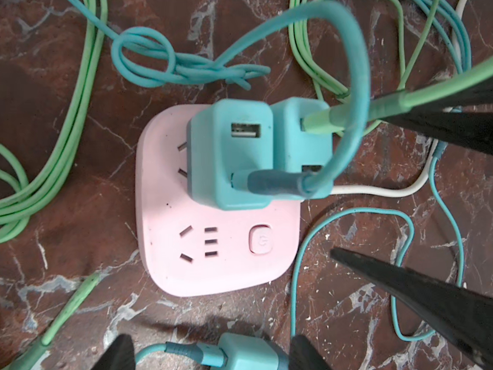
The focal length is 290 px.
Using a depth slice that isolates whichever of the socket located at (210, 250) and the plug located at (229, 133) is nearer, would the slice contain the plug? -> yes
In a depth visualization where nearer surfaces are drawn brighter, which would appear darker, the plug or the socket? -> the socket
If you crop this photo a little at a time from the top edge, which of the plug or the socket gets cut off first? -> the plug
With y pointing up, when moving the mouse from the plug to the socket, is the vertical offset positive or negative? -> negative
